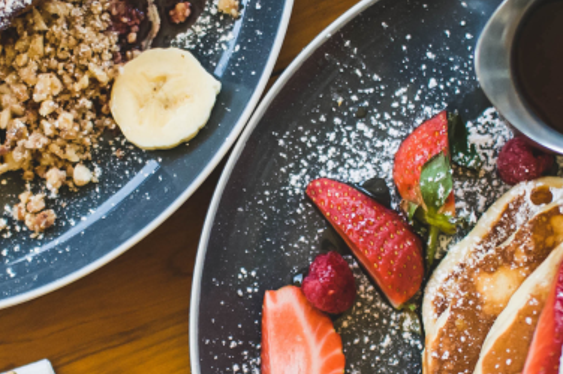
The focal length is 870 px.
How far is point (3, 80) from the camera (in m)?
0.322
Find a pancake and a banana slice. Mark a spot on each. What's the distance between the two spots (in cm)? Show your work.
Pancake: pixel (479, 307), depth ≈ 29.6 cm
Banana slice: pixel (162, 97), depth ≈ 31.6 cm
Offset across the image ≈ 13.0 cm
Depth offset = 31.6 - 29.6 = 2.0 cm
Total distance = sqrt(offset across the image^2 + depth offset^2) = sqrt(13.0^2 + 2.0^2) = 13.2 cm
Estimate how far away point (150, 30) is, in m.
0.322
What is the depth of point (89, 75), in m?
0.314
